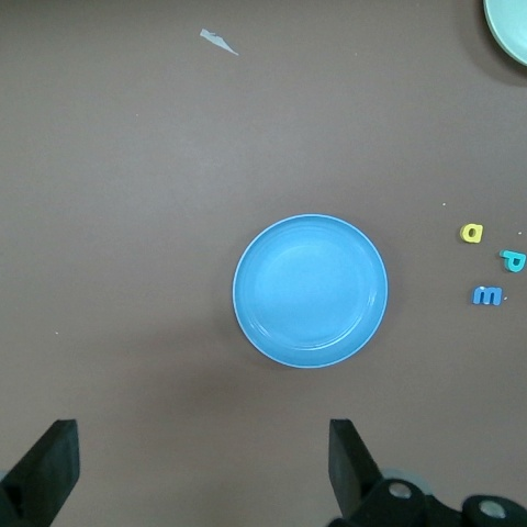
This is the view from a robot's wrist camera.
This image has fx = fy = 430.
1. From the wrist cam's point of view, where is the blue plate located at (310,280) relative to the gripper's aim, horizontally and vertically? A rough figure will do.
Correction is 4 inches right and 0 inches up.
2. how far is the blue plate located at (310,280) in front of gripper along the direction its pointing
A rough figure will do.
15 inches along the approach axis.
